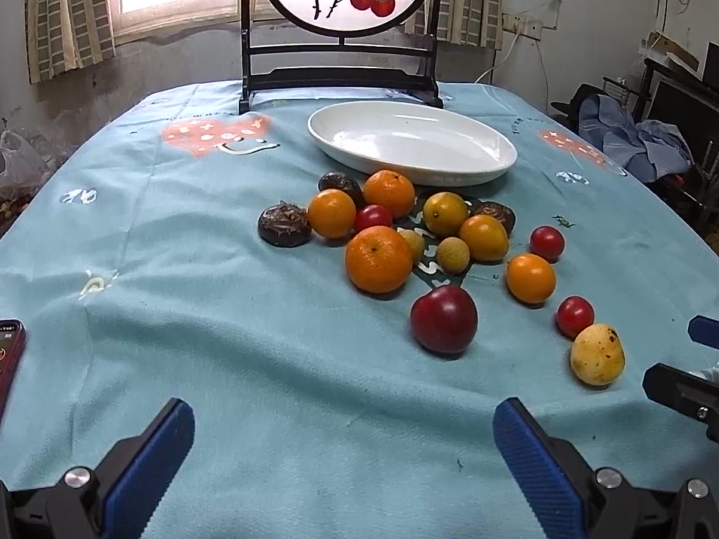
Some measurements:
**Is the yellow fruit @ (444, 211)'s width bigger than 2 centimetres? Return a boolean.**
True

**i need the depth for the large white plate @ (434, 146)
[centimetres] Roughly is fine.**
44 centimetres.

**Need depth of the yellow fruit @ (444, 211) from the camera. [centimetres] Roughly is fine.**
28 centimetres.

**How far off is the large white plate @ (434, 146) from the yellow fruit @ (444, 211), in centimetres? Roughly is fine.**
21 centimetres.

